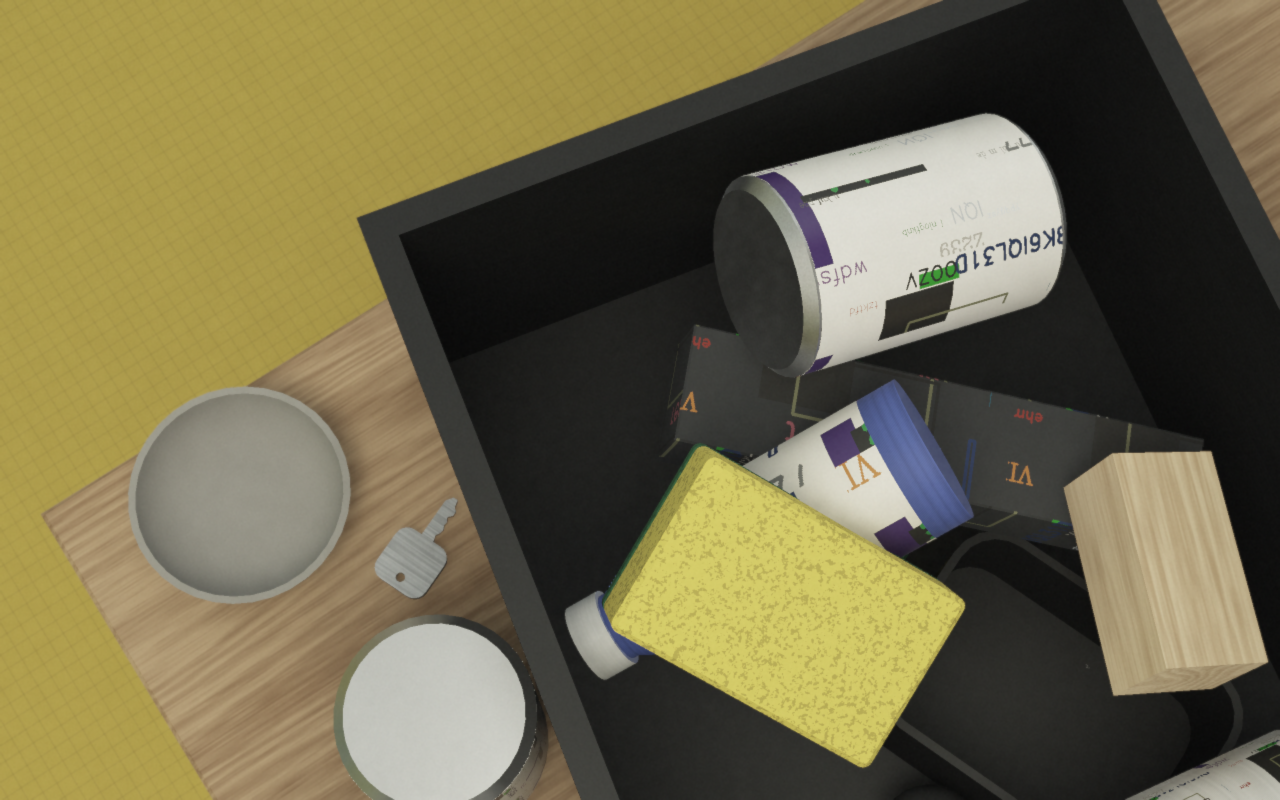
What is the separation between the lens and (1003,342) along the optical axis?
86.5cm

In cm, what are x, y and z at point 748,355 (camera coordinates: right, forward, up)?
(4.0, 73.4, 1.6)

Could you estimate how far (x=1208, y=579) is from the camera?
0.70m

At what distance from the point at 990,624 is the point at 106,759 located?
0.87m

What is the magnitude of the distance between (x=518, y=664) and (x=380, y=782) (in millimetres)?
65

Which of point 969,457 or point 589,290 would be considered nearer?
point 969,457

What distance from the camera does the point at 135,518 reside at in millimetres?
821

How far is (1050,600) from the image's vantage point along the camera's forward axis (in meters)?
0.81

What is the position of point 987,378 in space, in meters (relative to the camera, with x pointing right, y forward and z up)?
(0.151, 0.861, 0.009)

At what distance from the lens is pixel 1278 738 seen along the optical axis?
0.72 metres

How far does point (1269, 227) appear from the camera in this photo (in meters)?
0.70

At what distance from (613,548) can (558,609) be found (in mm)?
35

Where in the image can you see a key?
(416, 555)

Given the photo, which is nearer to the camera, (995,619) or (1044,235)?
(1044,235)

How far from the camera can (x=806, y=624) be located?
664 millimetres

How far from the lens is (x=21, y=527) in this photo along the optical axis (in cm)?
152.6

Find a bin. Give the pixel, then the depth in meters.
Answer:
(1044,693), 0.822 meters

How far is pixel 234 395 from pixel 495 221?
0.571 feet

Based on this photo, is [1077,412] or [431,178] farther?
[431,178]
